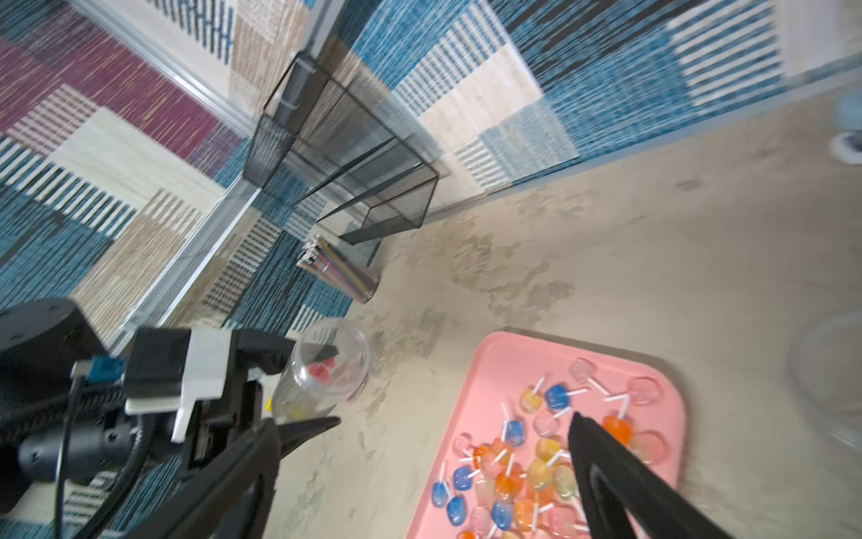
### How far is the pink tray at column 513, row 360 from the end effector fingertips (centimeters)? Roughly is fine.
30 cm

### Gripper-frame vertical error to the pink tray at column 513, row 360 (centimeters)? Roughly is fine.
17 cm down

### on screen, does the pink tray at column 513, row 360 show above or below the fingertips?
above

